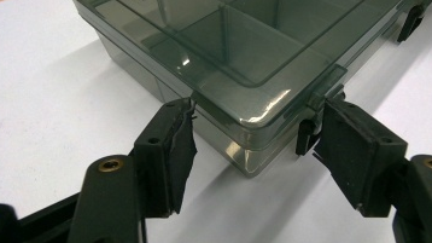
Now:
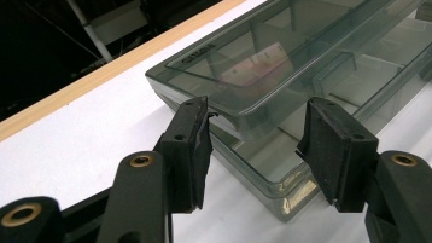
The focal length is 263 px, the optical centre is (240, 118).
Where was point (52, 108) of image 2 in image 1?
out of view
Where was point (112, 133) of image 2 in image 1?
[16, 71]
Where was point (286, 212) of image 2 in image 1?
[256, 165]
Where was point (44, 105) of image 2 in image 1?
out of view
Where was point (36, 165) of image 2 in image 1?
out of view
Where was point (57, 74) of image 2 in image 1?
out of view
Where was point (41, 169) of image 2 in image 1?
out of view
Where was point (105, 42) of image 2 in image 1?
out of view
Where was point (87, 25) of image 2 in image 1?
out of view
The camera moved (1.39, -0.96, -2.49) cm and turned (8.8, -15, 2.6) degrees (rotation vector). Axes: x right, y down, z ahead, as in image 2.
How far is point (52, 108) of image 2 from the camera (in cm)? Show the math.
In image 1: out of view, so can't triangulate
Depth by eye ≈ 32.7 cm
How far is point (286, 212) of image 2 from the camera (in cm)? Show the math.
In image 1: (256, 165)
Lens distortion: small
Without the rotation = (256, 165) rotated by (-8.8, 15, -2.6) degrees = (334, 210)
Disparity in x = 334 − 286 = 48 px
Pixels from centre = 334 − 240 = 94 px
Depth = (focal length × move right − pixels from centre × move ahead) / disparity = (263 × 1.39 − 94 × (-2.49)) / 48 = (365.57 − (-234.06)) / 48 = 599.63 / 48 = 12.5 cm
